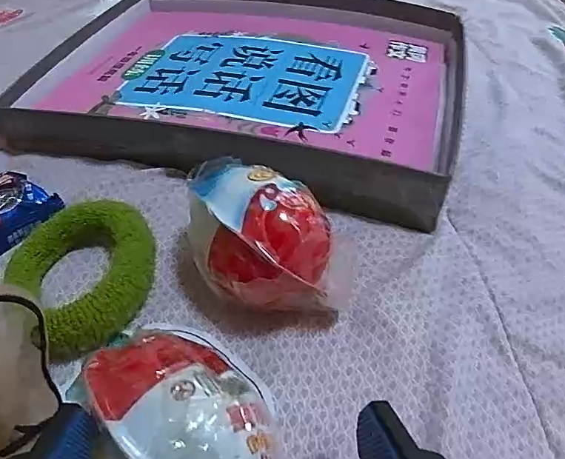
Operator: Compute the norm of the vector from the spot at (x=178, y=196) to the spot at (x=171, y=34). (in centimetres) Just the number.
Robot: 22.0
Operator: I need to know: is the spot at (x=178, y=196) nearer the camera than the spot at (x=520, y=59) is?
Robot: yes
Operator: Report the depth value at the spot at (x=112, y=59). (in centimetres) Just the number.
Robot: 35.0
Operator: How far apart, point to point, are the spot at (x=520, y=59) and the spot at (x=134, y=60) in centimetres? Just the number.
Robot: 33.3
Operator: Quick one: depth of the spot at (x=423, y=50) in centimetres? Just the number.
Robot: 33.7
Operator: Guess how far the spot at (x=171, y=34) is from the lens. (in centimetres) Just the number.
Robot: 37.7
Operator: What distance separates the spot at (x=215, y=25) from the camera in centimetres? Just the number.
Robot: 38.0
